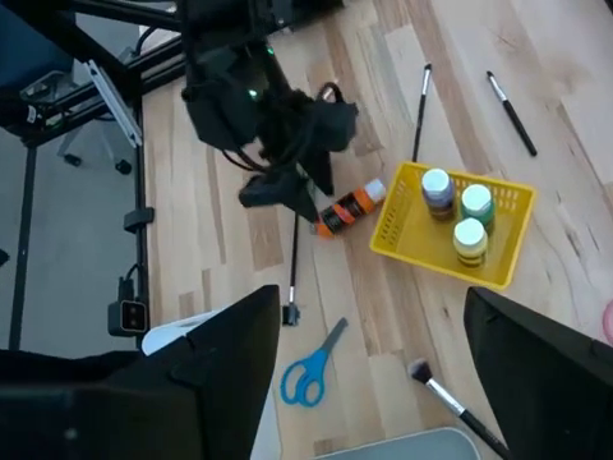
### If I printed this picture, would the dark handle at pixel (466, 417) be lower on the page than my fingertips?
Yes.

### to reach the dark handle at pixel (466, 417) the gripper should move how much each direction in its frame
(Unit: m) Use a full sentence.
0.127 m right, 0.278 m down and 0.240 m forward to get there.

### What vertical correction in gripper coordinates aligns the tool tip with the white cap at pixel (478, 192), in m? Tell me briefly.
The gripper should go 0.050 m down.

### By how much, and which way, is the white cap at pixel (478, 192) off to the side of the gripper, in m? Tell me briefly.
For the white cap at pixel (478, 192): 0.128 m right.

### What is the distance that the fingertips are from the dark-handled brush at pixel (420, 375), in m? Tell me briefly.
About 0.387 m from the dark-handled brush at pixel (420, 375).

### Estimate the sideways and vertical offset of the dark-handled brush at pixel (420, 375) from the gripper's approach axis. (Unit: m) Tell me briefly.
Go 0.084 m right and 0.255 m down.

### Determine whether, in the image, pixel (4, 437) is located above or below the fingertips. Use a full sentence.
Pixel (4, 437) appears below the fingertips in the image.

